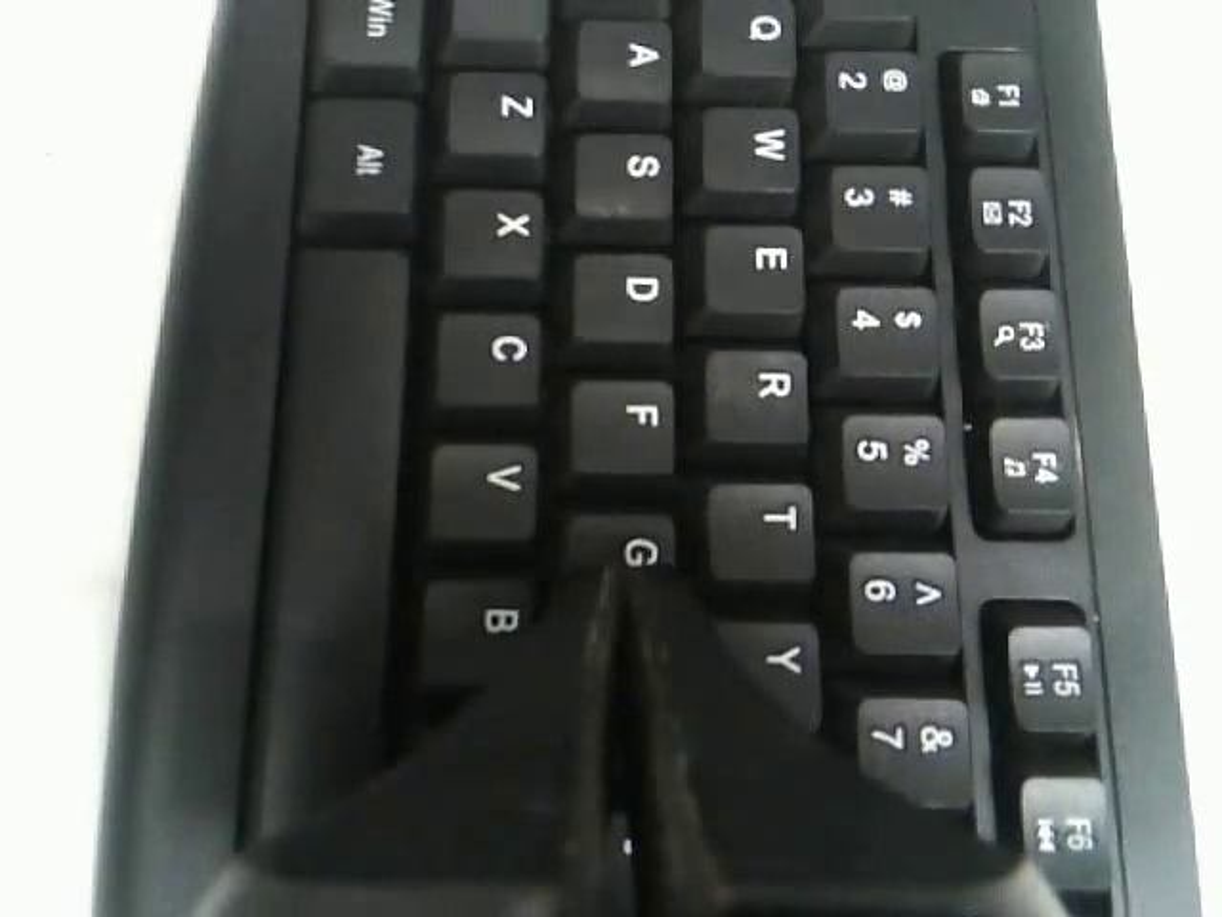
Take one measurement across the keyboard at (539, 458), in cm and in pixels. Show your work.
True span ~ 14.1 cm
Edge pixels: (146, 458), (1146, 458)
Span in the image = 1146 - 146 = 1000 px
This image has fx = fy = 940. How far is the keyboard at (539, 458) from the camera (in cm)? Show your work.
Distance = focal length * true span / span in the image = 940 * 14.1 / 1000 = 13.3 cm
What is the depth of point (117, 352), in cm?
14.7
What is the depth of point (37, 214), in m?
0.15
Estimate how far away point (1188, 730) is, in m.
0.14
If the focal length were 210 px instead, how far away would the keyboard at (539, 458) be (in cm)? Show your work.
Distance = focal length * true span / span in the image = 210 * 14.1 / 1000 = 3.0 cm
